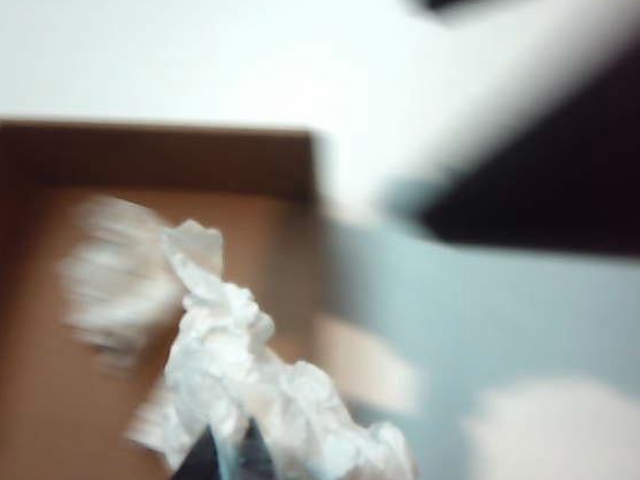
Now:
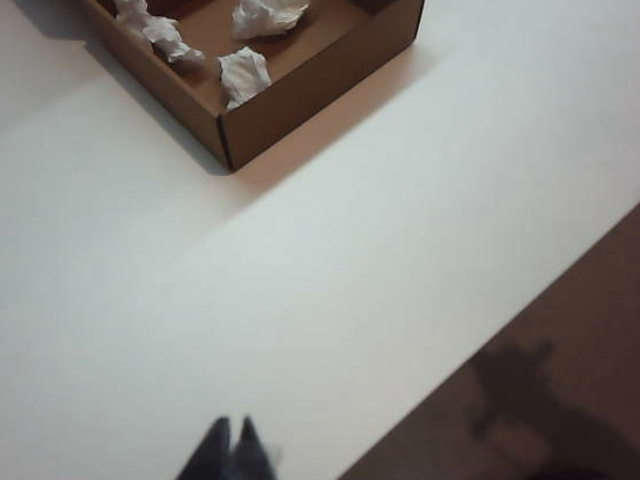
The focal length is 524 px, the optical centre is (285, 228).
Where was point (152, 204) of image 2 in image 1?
out of view
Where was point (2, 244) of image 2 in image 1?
out of view
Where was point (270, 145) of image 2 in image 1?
out of view
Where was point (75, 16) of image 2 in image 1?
out of view
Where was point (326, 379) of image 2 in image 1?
out of view
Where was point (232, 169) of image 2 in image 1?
out of view
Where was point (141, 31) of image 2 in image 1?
out of view
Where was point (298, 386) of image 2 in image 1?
out of view
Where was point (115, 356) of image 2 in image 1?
out of view
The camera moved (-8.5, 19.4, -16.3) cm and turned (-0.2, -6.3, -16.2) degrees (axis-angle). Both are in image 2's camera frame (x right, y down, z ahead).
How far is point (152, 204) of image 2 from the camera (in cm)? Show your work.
Match in image 1: out of view, so can't triangulate
Estimated depth ≈ 38.5 cm
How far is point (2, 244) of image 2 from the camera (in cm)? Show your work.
Match in image 1: out of view, so can't triangulate
Estimated depth ≈ 37.4 cm
